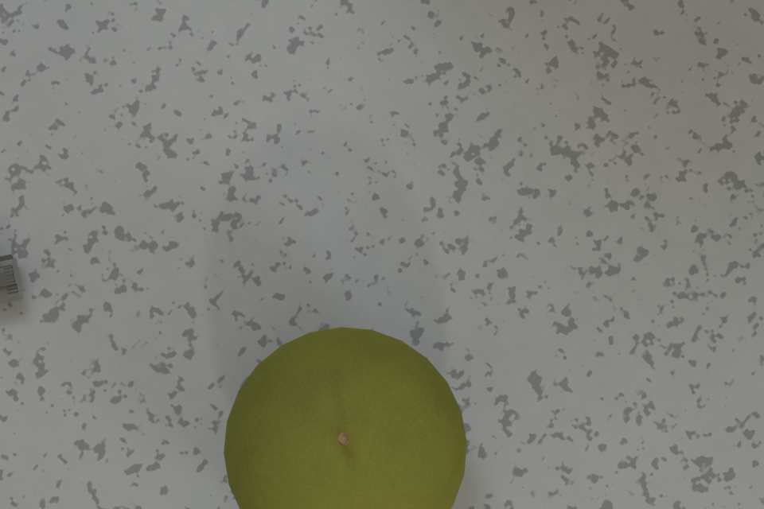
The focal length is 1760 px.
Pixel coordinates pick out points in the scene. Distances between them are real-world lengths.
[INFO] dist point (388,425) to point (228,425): 45 millimeters
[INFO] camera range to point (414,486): 428 millimeters
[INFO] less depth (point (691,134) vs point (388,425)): point (388,425)
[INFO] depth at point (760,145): 496 millimeters
